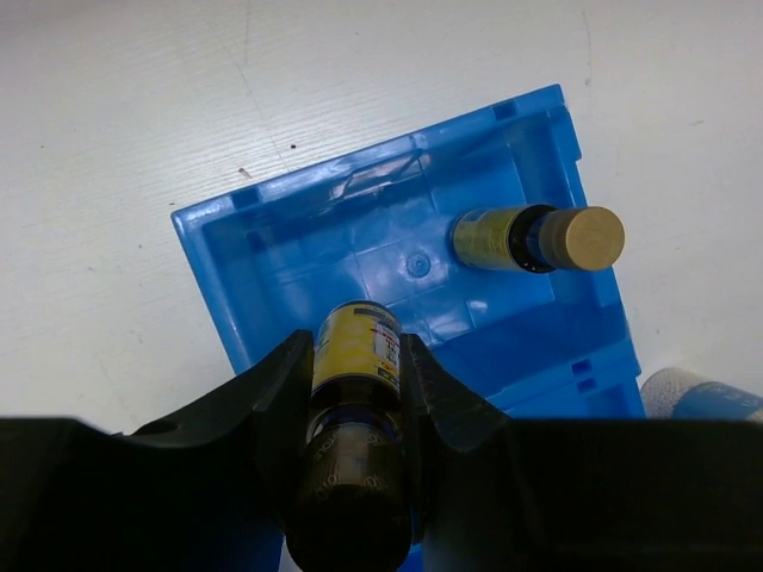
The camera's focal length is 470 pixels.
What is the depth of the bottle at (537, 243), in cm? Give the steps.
Real span ≈ 3.4 cm
Endpoints: (537, 205), (537, 272)
Span in pixels = 272 − 205 = 67 px
Depth = focal length × real span ÷ span in pixels = 470 × 3.4 ÷ 67 = 23.9 cm
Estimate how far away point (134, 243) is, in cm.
32.4
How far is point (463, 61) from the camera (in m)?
0.34
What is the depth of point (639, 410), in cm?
32.3
